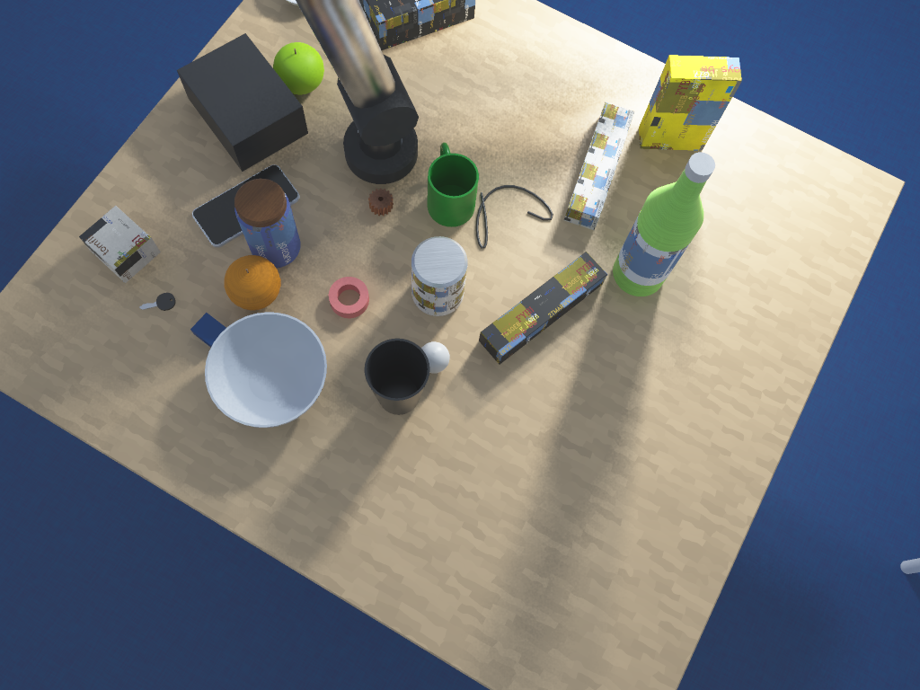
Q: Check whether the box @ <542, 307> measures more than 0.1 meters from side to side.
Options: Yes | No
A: No
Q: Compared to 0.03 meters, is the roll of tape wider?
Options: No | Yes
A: Yes
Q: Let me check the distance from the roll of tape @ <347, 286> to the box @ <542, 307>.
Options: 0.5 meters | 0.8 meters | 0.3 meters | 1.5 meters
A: 0.3 meters
